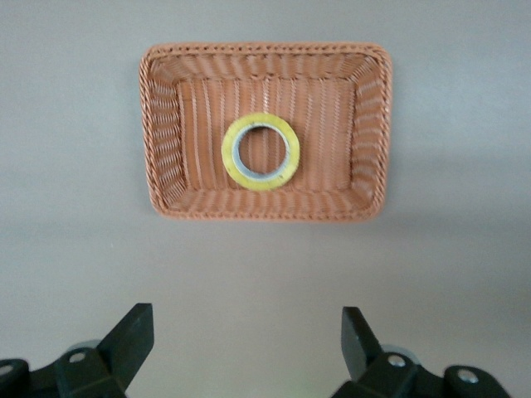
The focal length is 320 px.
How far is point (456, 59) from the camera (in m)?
0.48
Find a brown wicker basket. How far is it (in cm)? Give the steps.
Location: (328, 89)
Edge pixels: (144, 131), (388, 131)
Apparent size = 388 - 144 = 244 px
Actual size ~ 34.1 cm
Distance from the camera = focal length * actual size / apparent size = 320 * 34.1 / 244 = 44.7 cm
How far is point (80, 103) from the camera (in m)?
0.51
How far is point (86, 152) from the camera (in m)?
0.53
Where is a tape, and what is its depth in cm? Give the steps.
Location: (251, 180)
Edge pixels: (221, 151), (299, 151)
Apparent size = 299 - 221 = 78 px
Actual size ~ 11.2 cm
Distance from the camera = focal length * actual size / apparent size = 320 * 11.2 / 78 = 45.9 cm
